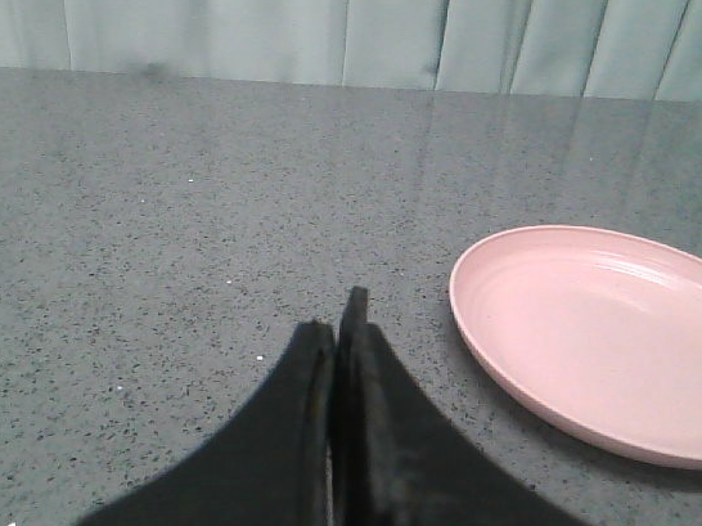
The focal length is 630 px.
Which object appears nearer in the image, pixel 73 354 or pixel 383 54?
pixel 73 354

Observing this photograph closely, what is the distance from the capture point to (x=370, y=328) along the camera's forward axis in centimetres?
11.5

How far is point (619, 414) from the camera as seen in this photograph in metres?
0.328

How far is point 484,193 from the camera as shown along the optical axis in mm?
547

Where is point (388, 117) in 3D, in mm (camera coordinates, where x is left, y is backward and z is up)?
(-42, -694, 162)

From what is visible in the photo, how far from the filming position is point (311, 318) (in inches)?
14.99

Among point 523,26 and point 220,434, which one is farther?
point 523,26

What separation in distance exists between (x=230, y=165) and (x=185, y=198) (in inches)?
2.90

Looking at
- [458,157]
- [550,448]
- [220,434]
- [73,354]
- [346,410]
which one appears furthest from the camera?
[458,157]

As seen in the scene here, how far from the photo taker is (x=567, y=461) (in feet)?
0.997

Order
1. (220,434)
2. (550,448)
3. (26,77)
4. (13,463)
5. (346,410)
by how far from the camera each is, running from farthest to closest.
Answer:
(26,77) > (550,448) > (13,463) > (346,410) > (220,434)

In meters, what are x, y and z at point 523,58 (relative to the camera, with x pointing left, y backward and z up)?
(-0.213, -0.768, 0.252)

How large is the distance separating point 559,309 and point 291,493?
364 millimetres

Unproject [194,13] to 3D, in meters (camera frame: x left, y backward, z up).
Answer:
(0.180, -0.713, 0.288)

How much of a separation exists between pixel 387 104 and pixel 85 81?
1.148ft

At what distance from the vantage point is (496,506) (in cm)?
6.5

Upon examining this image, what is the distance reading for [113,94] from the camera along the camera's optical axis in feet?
2.251

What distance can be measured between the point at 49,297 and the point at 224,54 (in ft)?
1.481

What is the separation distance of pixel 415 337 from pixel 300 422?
29.4 centimetres

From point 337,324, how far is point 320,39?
0.472m

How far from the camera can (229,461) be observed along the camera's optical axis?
0.072 meters

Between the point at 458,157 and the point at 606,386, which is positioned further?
the point at 458,157

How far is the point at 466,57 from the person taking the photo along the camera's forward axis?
2.495ft
